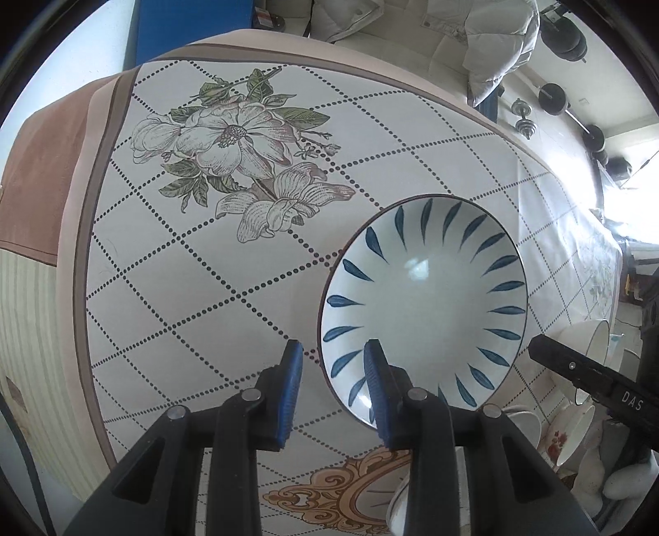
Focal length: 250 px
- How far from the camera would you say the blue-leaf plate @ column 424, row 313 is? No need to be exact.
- 19 cm or so.
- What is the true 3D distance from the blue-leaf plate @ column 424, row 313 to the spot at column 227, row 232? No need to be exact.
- Looks like 16 cm.
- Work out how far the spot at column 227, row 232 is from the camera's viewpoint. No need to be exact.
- 16 cm from the camera.
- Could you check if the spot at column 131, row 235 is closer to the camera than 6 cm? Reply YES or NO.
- NO
